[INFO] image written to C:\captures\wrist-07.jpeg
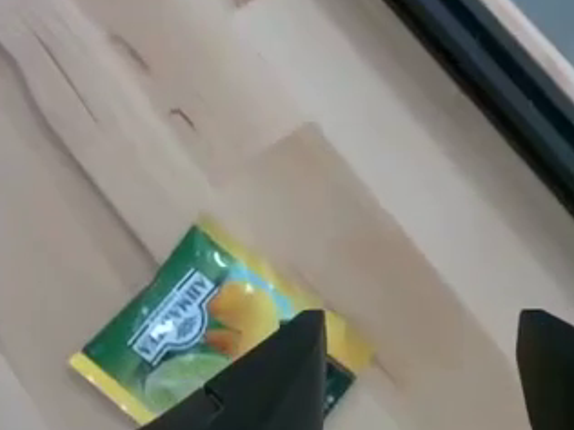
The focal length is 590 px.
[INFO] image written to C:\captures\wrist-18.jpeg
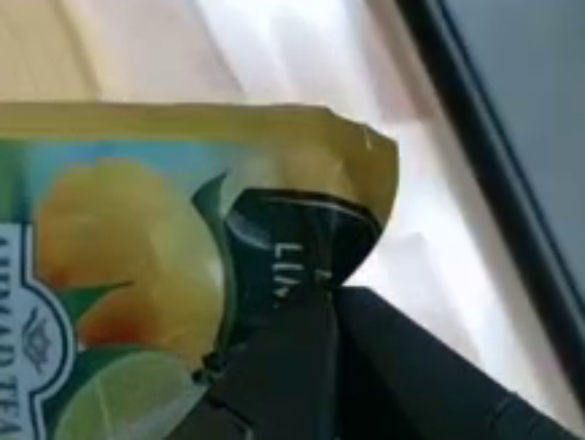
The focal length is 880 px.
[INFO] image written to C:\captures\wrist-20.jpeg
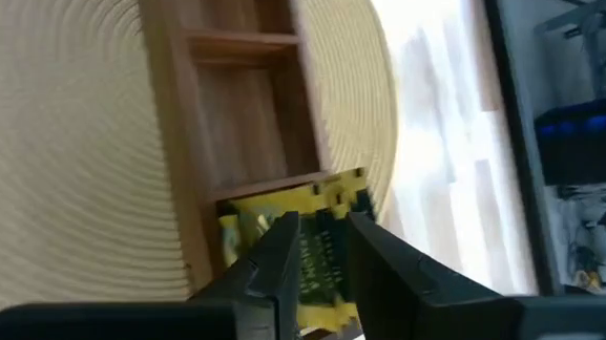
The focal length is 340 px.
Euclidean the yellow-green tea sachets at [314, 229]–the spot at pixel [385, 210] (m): 0.146
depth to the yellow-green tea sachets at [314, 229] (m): 0.150
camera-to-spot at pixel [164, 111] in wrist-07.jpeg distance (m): 0.227
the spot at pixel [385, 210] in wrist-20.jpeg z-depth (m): 0.282
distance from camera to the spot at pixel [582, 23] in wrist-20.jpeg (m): 2.464
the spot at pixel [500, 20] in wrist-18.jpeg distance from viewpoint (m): 2.118
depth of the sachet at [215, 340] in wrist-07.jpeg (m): 0.199
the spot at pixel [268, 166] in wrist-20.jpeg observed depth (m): 0.218
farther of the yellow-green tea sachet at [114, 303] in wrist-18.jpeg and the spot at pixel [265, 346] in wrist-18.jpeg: yellow-green tea sachet at [114, 303] in wrist-18.jpeg
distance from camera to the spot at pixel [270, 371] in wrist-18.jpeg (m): 0.081
